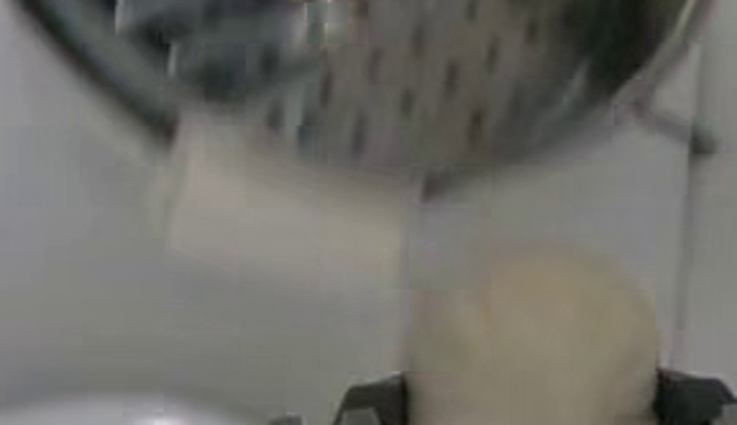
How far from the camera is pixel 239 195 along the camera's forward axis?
0.28 meters

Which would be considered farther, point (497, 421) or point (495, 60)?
point (495, 60)

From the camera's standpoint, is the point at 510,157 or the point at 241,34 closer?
the point at 510,157

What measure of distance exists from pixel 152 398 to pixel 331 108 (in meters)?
0.19

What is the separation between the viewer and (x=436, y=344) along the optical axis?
0.23m

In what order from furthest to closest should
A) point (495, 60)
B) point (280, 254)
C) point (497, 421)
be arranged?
point (495, 60) > point (280, 254) > point (497, 421)

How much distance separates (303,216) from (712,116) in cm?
40.6

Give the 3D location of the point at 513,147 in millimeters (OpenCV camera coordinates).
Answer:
(54, -24, 309)

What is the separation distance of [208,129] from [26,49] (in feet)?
0.71

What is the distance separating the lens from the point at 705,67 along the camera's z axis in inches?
23.04

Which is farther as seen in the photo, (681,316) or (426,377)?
(681,316)

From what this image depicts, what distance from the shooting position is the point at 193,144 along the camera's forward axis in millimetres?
281

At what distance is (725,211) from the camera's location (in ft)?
1.90

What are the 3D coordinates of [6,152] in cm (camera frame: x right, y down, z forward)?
(-17.7, -3.0, 45.0)

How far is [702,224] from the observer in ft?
1.88

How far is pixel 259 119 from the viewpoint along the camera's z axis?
338 millimetres

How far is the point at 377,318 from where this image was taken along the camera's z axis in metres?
0.50

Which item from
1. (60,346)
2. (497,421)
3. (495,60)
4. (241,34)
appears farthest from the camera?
(60,346)

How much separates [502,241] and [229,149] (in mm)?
283

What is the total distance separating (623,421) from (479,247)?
308 mm

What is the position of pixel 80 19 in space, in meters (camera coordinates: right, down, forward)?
(-0.099, -0.068, 0.313)

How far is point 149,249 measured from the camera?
466 millimetres

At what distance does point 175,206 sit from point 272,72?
0.08 meters
